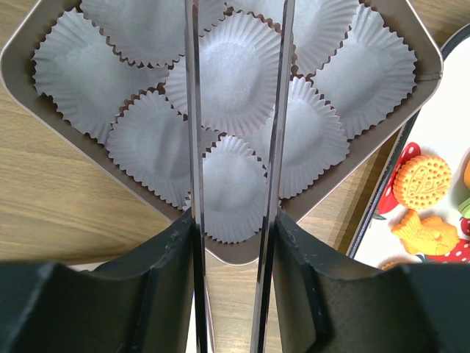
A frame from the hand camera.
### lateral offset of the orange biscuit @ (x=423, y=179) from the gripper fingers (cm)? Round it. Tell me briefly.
About 16cm right.

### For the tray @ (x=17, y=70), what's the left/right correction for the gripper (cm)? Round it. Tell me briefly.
Probably 12cm left.

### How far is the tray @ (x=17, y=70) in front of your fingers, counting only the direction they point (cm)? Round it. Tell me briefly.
Roughly 6cm.

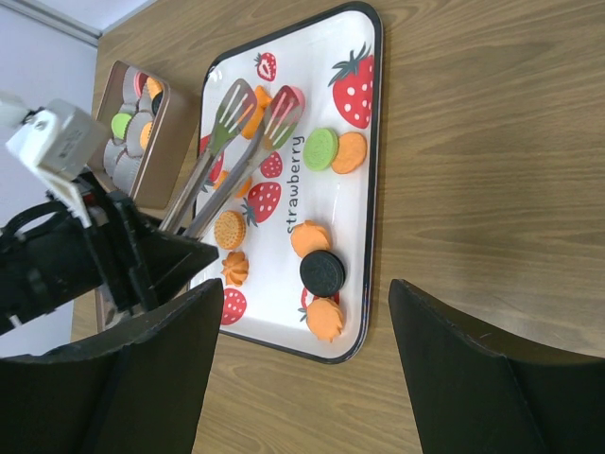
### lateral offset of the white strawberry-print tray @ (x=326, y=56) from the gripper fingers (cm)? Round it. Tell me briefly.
About 2cm right.

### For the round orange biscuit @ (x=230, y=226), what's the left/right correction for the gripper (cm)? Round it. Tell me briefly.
Probably 9cm left.

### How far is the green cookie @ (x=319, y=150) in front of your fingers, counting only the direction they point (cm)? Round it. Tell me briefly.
Roughly 22cm.

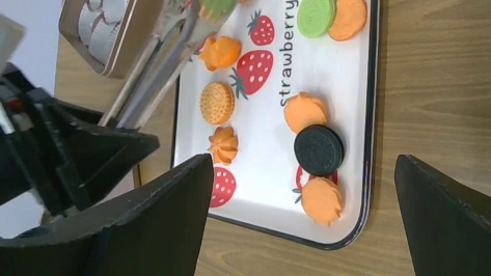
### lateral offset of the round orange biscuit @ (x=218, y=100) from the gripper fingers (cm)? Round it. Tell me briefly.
About 9cm left.

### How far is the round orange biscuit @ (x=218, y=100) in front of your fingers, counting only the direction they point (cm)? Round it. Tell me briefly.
Roughly 20cm.

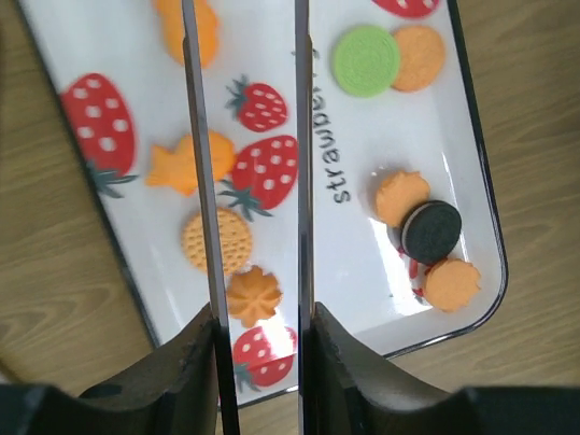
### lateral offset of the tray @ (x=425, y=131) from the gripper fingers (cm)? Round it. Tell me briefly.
About 11cm right.

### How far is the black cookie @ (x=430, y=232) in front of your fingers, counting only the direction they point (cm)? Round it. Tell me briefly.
Roughly 12cm.

